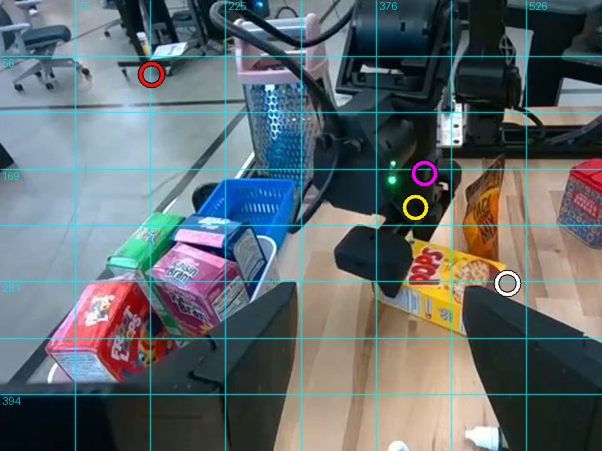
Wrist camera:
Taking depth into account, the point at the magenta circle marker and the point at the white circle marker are 18.8 centimeters apart.
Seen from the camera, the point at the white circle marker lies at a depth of 43.0 centimeters.
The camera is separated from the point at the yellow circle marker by 36.3 centimeters.
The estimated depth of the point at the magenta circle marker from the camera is 34.1 centimeters.
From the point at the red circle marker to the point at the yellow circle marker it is 421.5 centimeters.
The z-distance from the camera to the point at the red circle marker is 403.1 centimeters.
